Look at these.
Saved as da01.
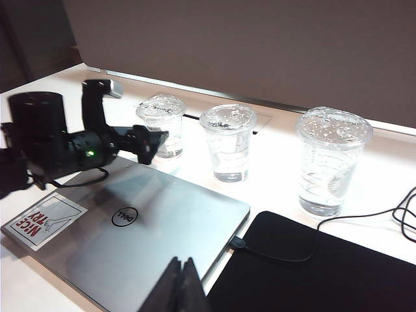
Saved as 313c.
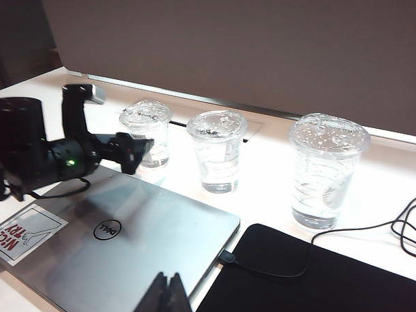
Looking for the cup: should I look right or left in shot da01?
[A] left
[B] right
B
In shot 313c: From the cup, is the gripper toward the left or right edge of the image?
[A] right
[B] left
B
